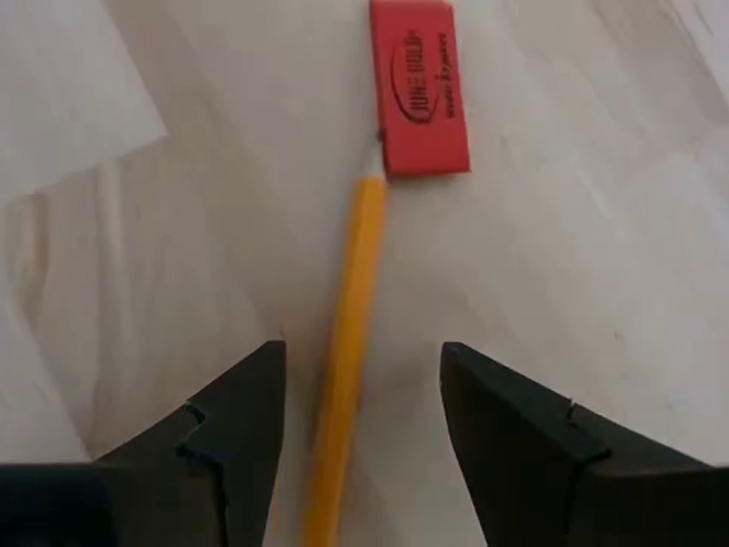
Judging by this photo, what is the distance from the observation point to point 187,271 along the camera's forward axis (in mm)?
103

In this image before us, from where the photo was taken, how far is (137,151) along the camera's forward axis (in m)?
0.106

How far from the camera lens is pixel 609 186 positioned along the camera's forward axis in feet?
0.407

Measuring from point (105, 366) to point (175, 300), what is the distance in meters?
0.019

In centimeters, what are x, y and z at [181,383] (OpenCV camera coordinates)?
(-3.8, 2.3, 9.9)

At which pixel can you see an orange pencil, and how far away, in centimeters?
(357,260), 10.8 centimeters

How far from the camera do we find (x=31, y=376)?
0.094 meters

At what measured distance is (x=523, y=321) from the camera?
0.114 metres

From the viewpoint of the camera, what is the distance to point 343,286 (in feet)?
0.355

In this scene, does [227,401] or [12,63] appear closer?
[227,401]

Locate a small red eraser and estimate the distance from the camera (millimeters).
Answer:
[418, 84], 117 millimeters

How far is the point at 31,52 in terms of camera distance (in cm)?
10.6

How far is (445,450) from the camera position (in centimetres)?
10.6

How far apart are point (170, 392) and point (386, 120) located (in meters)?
0.076

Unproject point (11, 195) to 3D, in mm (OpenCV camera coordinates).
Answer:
(-76, -17, 100)

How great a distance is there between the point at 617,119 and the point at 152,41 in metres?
0.115

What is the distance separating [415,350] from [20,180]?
0.094 meters

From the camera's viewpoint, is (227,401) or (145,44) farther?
(145,44)

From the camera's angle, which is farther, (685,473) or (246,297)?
(246,297)
